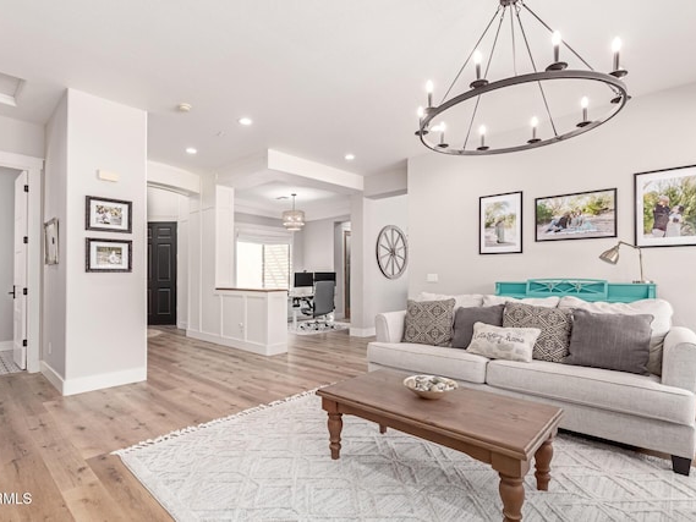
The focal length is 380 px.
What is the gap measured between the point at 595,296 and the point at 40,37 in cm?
514

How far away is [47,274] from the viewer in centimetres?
401

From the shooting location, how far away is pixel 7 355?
4994 mm

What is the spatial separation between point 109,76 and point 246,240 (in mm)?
6107

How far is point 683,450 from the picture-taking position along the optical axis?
2163 millimetres

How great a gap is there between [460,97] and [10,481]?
3.13m

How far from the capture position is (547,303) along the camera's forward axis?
3391 millimetres

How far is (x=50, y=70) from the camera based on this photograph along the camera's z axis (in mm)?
3090

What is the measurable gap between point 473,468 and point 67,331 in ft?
11.6

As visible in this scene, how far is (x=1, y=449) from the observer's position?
7.60 ft

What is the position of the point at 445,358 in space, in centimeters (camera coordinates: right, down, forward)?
(79, 79, 311)

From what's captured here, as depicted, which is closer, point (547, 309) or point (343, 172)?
point (547, 309)

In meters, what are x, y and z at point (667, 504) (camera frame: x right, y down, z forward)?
(1.55, 1.19, 1.90)

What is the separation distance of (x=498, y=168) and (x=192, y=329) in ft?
17.5

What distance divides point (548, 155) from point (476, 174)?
84 centimetres

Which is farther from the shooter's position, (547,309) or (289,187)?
(289,187)

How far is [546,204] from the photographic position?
4.35m

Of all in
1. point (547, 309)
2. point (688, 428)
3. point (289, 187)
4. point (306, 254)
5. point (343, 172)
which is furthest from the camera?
point (306, 254)

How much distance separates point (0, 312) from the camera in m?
5.29

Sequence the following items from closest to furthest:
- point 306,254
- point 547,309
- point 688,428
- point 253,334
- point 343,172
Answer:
point 688,428
point 547,309
point 253,334
point 343,172
point 306,254

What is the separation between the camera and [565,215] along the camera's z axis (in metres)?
4.22

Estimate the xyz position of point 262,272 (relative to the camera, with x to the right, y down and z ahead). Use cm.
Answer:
(-222, 28, 974)

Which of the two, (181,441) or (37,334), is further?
(37,334)
